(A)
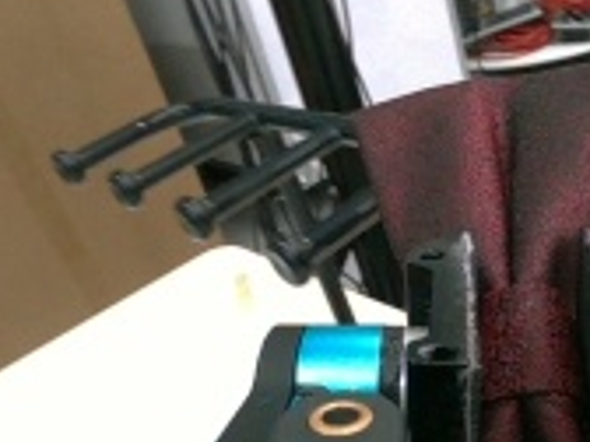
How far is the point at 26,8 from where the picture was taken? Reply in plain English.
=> Looking through the camera, the point at 26,8 is about 1802 mm away.
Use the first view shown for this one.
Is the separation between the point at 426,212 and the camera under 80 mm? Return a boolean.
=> False
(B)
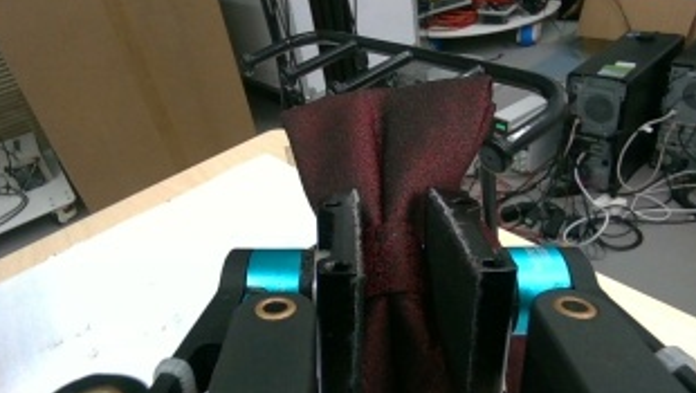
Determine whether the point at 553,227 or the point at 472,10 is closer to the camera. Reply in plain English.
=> Of the point at 553,227 and the point at 472,10, nearest the camera position is the point at 553,227.
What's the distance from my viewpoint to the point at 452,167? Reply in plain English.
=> The distance between the lens and the point at 452,167 is 119 mm.
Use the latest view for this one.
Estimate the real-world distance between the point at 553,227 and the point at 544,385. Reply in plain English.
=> The segment joining the point at 553,227 and the point at 544,385 has a length of 1435 mm.
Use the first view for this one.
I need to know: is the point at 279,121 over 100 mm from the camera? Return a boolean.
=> True
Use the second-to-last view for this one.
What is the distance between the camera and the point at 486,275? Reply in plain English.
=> The camera is separated from the point at 486,275 by 115 mm.
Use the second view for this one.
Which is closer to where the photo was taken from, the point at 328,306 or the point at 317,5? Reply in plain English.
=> Comparing the point at 328,306 and the point at 317,5, the smaller distance from the camera belongs to the point at 328,306.
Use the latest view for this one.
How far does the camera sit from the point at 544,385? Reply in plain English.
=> Looking through the camera, the point at 544,385 is about 66 mm away.
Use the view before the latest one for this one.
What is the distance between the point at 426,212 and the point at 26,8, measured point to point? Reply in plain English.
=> The point at 26,8 lies at a distance from the point at 426,212 of about 1827 mm.
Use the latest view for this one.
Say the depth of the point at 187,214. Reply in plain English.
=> Along the camera's viewing axis, the point at 187,214 is 528 mm out.
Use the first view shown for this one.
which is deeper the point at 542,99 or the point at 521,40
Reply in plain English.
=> Of the point at 542,99 and the point at 521,40, the one farther from the camera is the point at 521,40.
